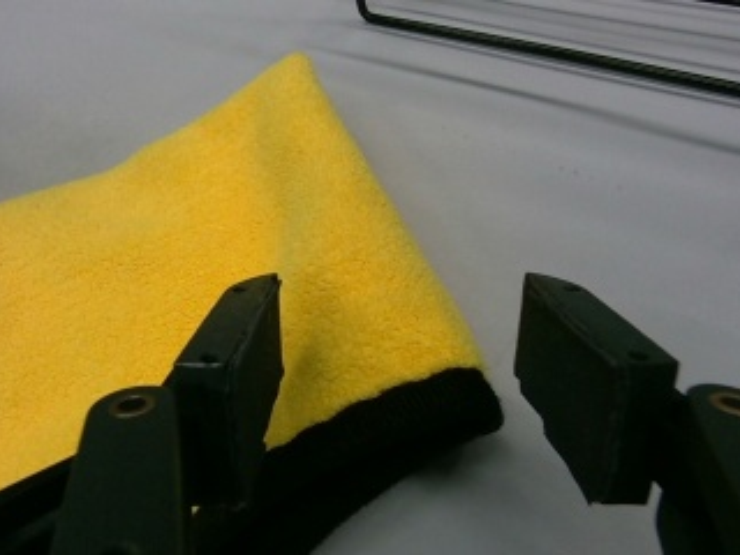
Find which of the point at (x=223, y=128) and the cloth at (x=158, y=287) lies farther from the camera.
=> point at (x=223, y=128)
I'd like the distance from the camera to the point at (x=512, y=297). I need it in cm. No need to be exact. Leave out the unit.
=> 15
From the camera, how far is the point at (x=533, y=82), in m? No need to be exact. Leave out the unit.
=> 0.20
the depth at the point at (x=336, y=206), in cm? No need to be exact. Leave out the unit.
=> 15
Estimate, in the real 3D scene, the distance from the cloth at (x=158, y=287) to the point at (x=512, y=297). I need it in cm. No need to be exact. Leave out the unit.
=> 11
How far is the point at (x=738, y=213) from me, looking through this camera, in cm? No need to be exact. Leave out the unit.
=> 16
